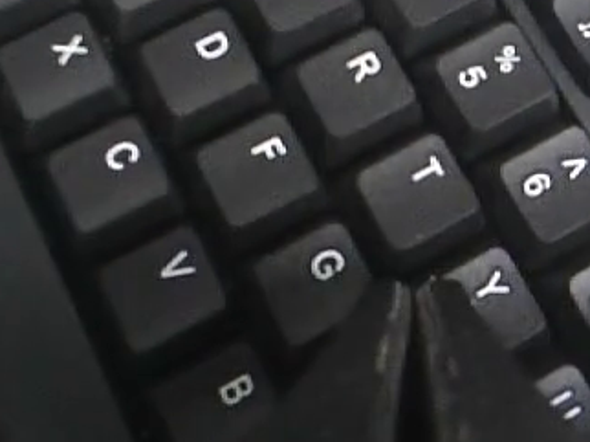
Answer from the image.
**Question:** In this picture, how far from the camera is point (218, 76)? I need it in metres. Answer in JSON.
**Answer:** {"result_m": 0.135}

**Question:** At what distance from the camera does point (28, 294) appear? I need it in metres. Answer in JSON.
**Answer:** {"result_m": 0.132}

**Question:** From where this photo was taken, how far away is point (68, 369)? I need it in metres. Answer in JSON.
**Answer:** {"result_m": 0.130}

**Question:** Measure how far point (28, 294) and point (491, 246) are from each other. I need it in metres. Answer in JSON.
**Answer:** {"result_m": 0.065}

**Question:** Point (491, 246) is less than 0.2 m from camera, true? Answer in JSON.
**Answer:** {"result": true}

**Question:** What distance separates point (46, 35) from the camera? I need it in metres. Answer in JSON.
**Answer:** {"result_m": 0.139}

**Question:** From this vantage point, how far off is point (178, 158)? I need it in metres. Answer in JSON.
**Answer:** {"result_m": 0.135}

